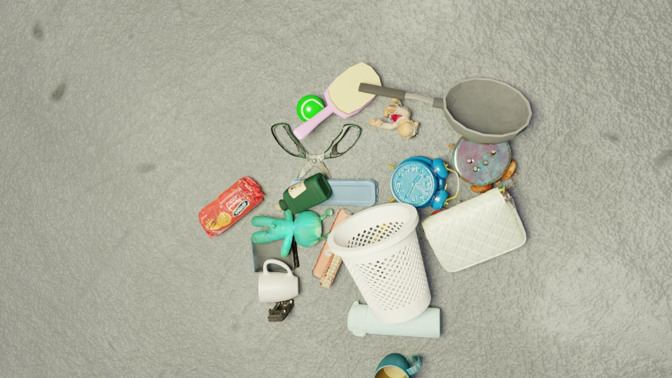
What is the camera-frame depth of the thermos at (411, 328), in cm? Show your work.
Edge pixels: (347, 318), (440, 320)
True size parallel to the image plane ~ 21.0 cm
Apparent size = sqrt((440 - 347)**2 + (320 - 318)**2) = 93 px
Focal length ~ 480 px
Depth = focal length * true size / apparent size = 480 * 21.0 / 93 = 108.4 cm
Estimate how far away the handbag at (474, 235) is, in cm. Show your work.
Edge pixels: (432, 250), (518, 214)
True size parallel to the image plane ~ 19.9 cm
Apparent size = sqrt((518 - 432)**2 + (250 - 214)**2) = 93 px
Depth = focal length * true size / apparent size = 480 * 19.9 / 93 = 102.7 cm
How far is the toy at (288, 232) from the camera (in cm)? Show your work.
Edge pixels: (251, 236), (327, 235)
True size parallel to the image plane ~ 17.7 cm
Apparent size = sqrt((327 - 251)**2 + (236 - 235)**2) = 76 px
Depth = focal length * true size / apparent size = 480 * 17.7 / 76 = 111.8 cm
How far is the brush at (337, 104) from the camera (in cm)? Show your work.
Edge pixels: (296, 138), (375, 71)
True size parallel to the image plane ~ 23.0 cm
Apparent size = sqrt((375 - 296)**2 + (138 - 71)**2) = 104 px
Depth = focal length * true size / apparent size = 480 * 23.0 / 104 = 106.2 cm
